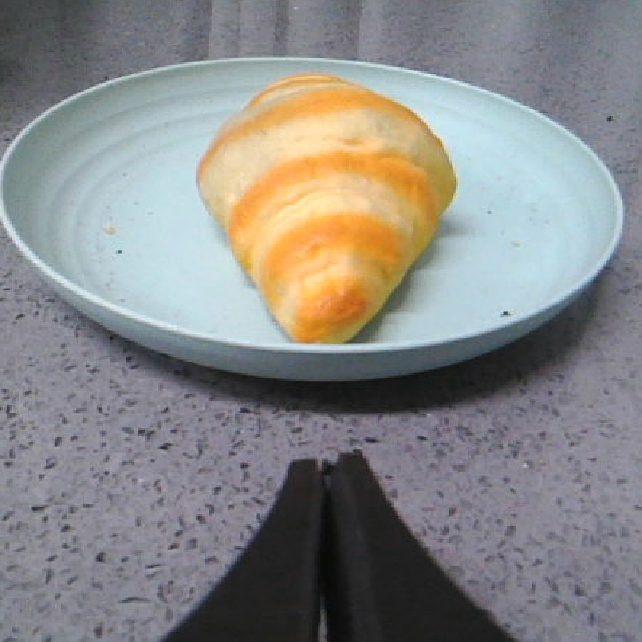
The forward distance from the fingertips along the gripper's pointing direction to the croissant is 10.2 centimetres.
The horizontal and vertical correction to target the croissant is 0.1 centimetres to the left and 3.1 centimetres up.
